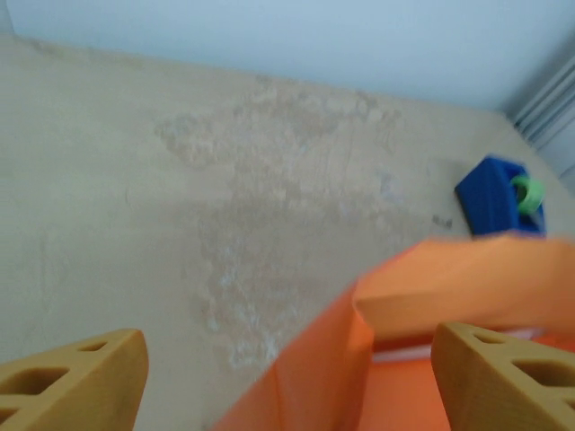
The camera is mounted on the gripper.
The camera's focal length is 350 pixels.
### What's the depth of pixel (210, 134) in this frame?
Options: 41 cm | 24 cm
41 cm

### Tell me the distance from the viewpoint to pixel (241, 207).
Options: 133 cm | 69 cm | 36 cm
36 cm

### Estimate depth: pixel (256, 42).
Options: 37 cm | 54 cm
54 cm

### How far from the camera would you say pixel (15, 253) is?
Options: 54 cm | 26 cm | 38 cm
26 cm

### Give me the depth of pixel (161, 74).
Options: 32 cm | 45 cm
45 cm

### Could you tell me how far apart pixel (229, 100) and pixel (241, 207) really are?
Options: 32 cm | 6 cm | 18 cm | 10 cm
18 cm

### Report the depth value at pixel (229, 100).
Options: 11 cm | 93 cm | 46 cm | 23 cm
46 cm

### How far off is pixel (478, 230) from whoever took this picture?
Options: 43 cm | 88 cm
43 cm

